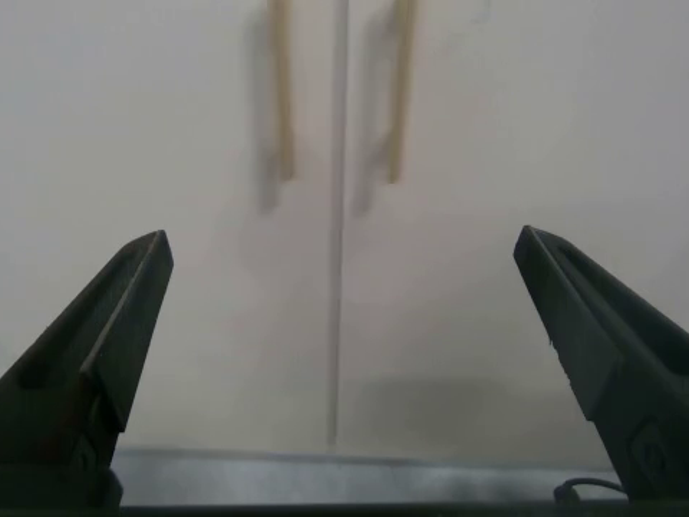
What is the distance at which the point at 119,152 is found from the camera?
0.349 metres

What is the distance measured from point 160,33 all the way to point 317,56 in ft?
0.340

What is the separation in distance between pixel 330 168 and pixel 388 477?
573 millimetres

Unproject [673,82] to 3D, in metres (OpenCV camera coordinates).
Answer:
(0.222, -0.119, 0.333)

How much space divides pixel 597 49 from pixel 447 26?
10.1 cm

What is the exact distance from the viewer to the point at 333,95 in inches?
12.96

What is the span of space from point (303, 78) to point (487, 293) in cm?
26.2

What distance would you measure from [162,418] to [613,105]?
0.576 m

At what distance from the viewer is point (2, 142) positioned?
339mm

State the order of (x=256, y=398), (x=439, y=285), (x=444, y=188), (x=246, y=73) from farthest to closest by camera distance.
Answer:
(x=256, y=398) > (x=439, y=285) > (x=444, y=188) > (x=246, y=73)

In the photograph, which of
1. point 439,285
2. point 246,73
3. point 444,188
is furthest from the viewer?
point 439,285

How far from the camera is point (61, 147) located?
344 mm

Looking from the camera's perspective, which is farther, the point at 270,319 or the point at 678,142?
the point at 270,319

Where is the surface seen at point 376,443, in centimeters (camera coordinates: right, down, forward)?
(4.2, 24.7, 62.8)

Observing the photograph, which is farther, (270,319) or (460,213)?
(270,319)

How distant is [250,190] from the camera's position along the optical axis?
37.5 centimetres

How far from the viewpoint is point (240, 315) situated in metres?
0.465

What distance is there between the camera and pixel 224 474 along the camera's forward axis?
0.711 meters

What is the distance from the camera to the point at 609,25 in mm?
308

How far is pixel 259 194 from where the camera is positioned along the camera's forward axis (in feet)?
1.238

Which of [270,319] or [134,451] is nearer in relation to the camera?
[270,319]

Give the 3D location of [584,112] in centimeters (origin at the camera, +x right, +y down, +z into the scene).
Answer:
(16.9, -10.3, 34.4)

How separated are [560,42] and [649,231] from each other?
0.194 meters
